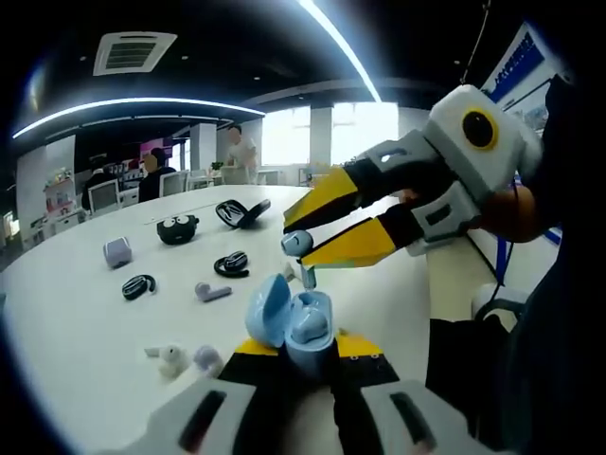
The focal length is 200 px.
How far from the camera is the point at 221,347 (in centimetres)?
11.0

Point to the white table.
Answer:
[76, 322]

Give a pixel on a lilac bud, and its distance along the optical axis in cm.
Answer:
(210, 291), 15.8 cm

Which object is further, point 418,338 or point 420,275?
point 420,275

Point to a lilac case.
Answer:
(117,251)

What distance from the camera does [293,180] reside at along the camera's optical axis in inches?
187.23

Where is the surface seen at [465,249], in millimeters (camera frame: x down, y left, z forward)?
(143, -2093, 2047)

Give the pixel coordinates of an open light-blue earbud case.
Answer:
(295,324)

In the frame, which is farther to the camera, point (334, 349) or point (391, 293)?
point (391, 293)

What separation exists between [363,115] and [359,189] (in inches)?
195.73

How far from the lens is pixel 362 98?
3746 mm

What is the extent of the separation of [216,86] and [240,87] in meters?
0.53

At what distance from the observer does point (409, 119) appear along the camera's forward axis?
3.54 m

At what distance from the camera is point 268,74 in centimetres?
282.4

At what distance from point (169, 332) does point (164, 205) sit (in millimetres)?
695

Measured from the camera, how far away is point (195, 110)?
12.558 ft

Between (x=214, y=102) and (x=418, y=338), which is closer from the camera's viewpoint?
(x=418, y=338)

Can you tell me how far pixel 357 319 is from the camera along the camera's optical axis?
141 mm

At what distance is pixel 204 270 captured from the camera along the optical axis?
202 mm

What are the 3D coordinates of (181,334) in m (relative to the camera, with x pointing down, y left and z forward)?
(0.070, 0.093, 0.114)

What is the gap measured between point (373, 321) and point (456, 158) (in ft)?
0.44
